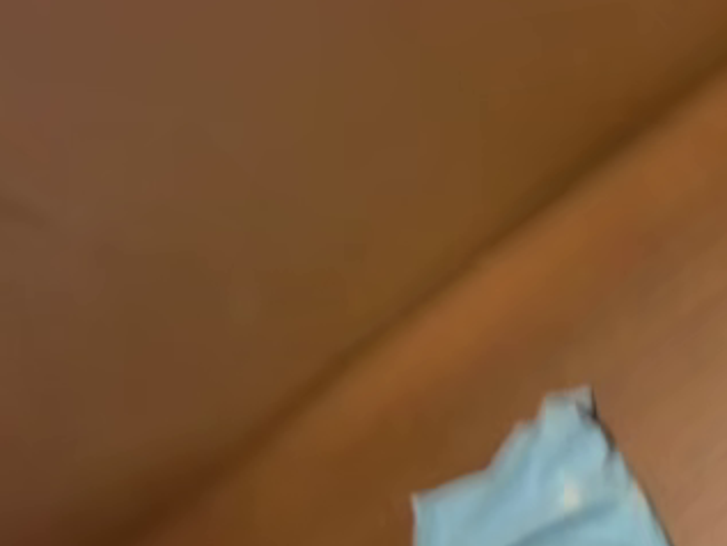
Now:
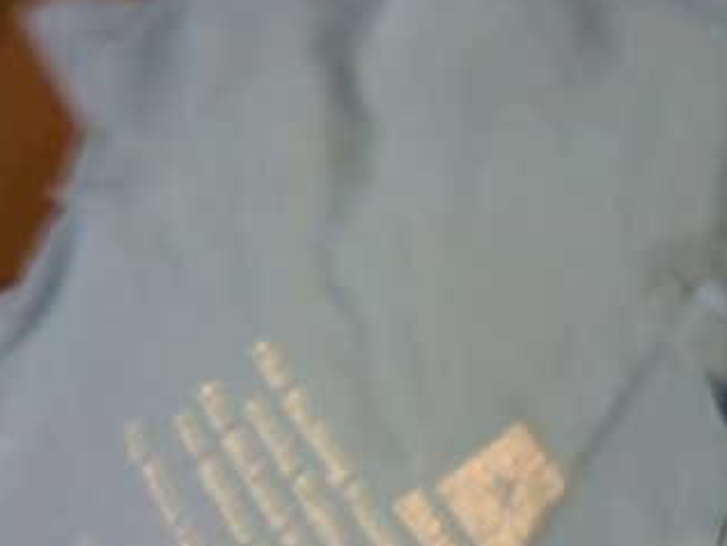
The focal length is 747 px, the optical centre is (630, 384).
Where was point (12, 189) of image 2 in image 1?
[379, 420]
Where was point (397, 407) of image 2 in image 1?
[601, 537]
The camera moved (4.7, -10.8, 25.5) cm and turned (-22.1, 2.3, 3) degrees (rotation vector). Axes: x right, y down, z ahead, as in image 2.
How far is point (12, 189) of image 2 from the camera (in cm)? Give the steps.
Match in image 1: (379, 420)
Lens distortion: too large to triangulate
Depth by eye ≈ 35.6 cm
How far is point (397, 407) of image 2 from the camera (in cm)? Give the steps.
Match in image 1: (601, 537)
Lens distortion: small
Without the rotation = (601, 537) rotated by (22.1, -2.3, -3) degrees = (571, 247)
Disparity in x = 571 − 397 = 174 px
Pixels from centre = 571 − 630 = -59 px
Depth = (focal length × move right − pixels from centre × move ahead) / disparity = (747 × 4.7 − (-59) × 25.5) / 174 = (3510.9 − (-1504.5)) / 174 = 5015.4 / 174 = 28.8 cm
